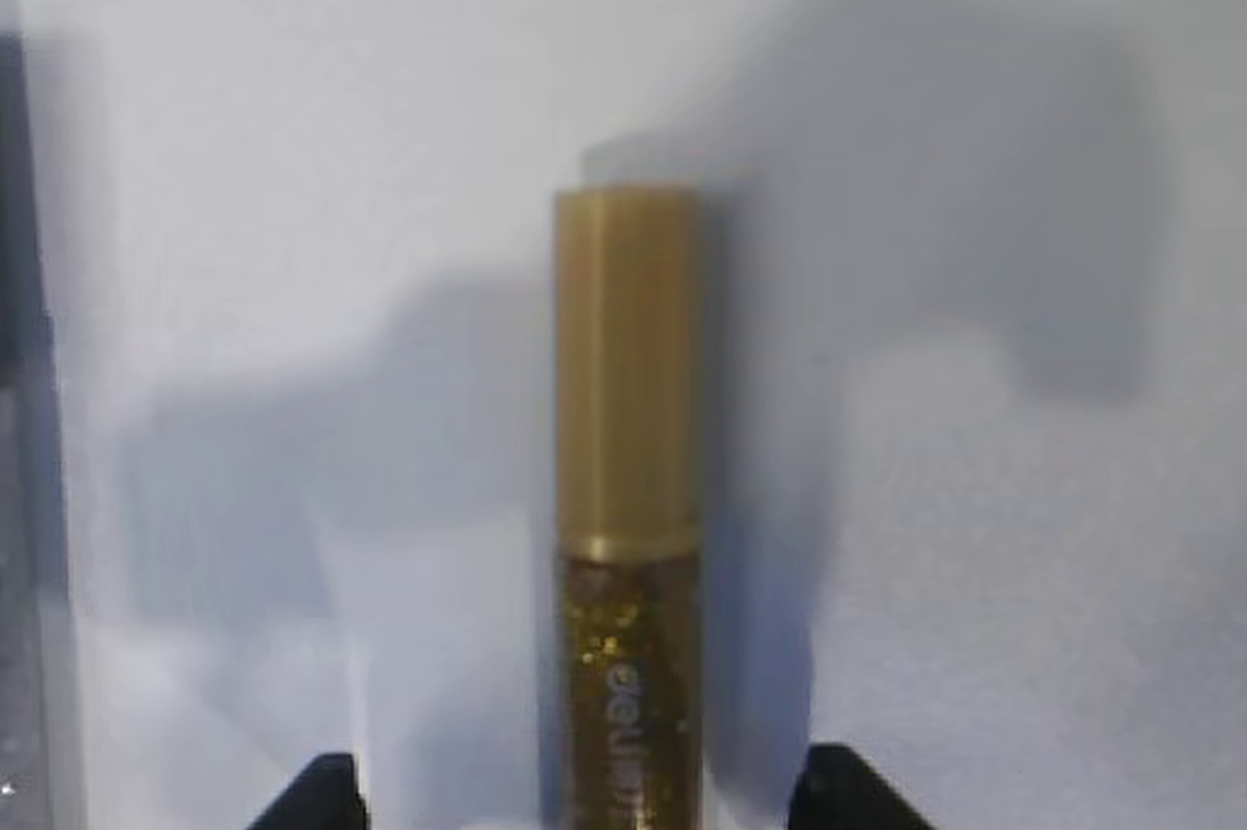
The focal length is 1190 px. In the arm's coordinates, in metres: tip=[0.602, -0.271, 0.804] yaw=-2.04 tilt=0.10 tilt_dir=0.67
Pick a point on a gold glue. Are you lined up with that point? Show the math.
Gold glue: at (628, 679)
Spot straight below the gripper: (571, 783)
Gap right in the picture ≈ 0.005 m
Gap up in the picture ≈ 0.015 m
Picture right, in the arm's axes = (cos(yaw), sin(yaw)) = (cos(-2.04), sin(-2.04)) = (-0.452, -0.892)
Picture up, in the arm's axes = (-sin(yaw), cos(yaw)) = (0.892, -0.452)
Move = gap right × picture right + gap up × picture up = 0.005 × (-0.452, -0.892) + 0.015 × (0.892, -0.452) = (0.011, -0.011) m
Target = tip + move = (0.602, -0.271) + (0.011, -0.011) = (0.613, -0.282) m
Length of the move = √(0.011² + (-0.011)²) = 0.016 m
Lined up (within 0.02 m)? 0.016 < 0.02, so yes
